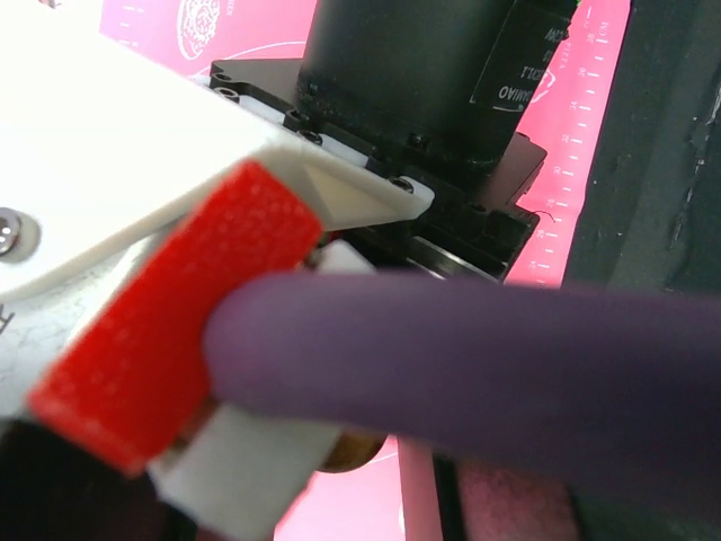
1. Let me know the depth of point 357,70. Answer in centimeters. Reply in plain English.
Point 357,70 appears at a camera distance of 10.6 centimeters.
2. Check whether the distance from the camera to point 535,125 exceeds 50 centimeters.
nope
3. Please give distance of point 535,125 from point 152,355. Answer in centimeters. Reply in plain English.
Between point 535,125 and point 152,355, the distance is 29.1 centimeters.
